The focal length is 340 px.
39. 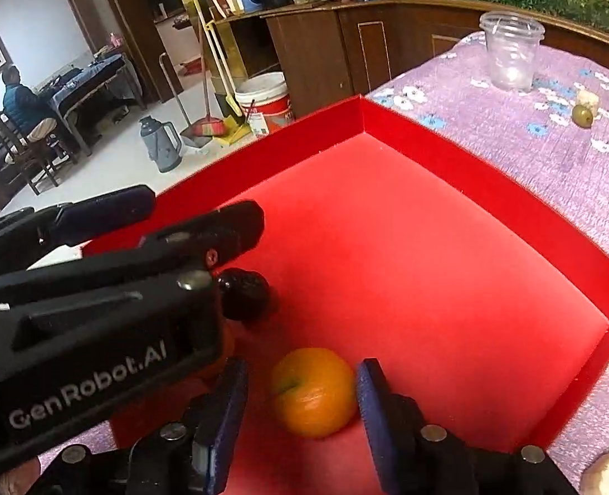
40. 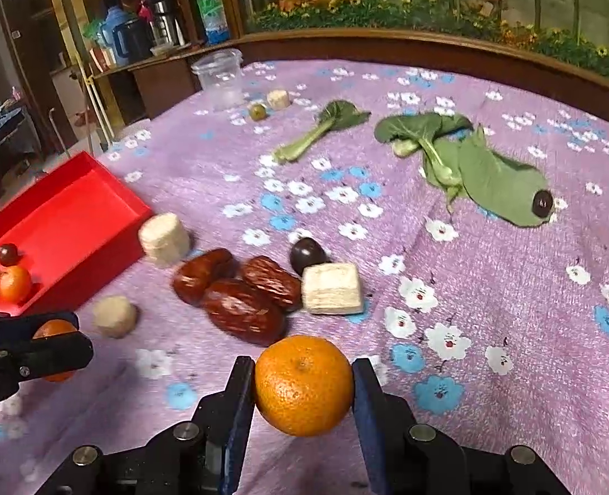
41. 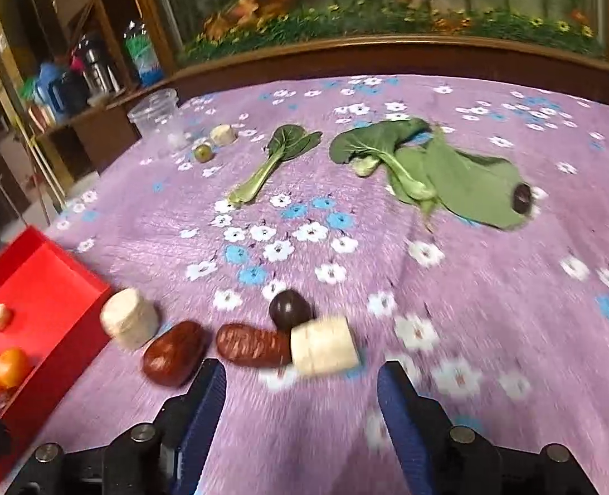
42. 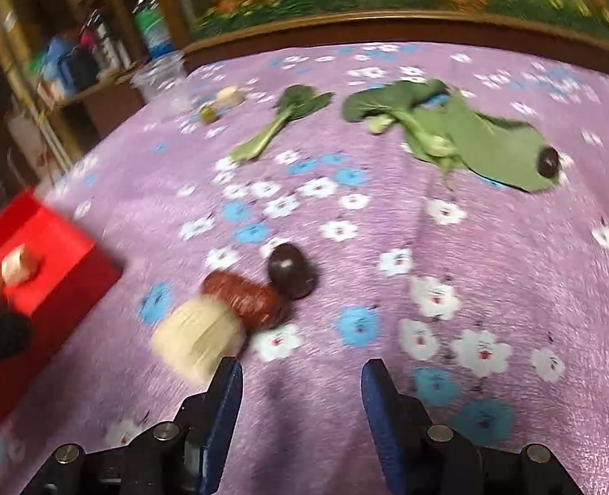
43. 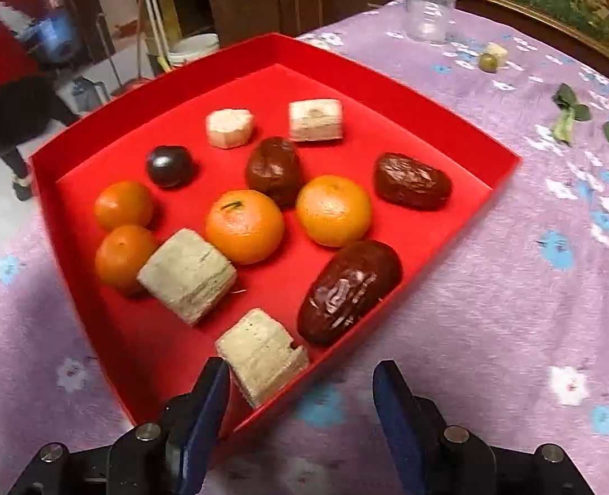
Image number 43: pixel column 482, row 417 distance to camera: 12.1 centimeters.
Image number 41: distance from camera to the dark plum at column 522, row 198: 23.3 centimeters.
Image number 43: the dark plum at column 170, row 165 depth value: 19.0 centimeters.
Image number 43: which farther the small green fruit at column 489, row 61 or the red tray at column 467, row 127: The small green fruit.
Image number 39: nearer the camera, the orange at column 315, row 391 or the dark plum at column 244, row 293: The orange.
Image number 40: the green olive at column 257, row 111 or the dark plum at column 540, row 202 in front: The dark plum.
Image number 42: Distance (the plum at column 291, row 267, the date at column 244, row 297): 2.7 centimeters.
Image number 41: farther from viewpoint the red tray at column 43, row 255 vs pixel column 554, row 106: Pixel column 554, row 106.
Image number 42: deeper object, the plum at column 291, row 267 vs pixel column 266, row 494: The plum at column 291, row 267.
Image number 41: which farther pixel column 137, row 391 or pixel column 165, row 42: Pixel column 165, row 42.
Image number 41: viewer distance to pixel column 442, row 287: 20.3 centimeters.
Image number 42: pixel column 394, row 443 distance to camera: 7.1 centimeters.
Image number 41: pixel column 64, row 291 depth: 27.1 centimeters.
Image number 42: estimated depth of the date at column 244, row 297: 15.5 centimeters.
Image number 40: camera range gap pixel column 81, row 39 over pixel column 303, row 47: 28.8 centimeters.
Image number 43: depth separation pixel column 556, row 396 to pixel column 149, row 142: 10.8 centimeters.
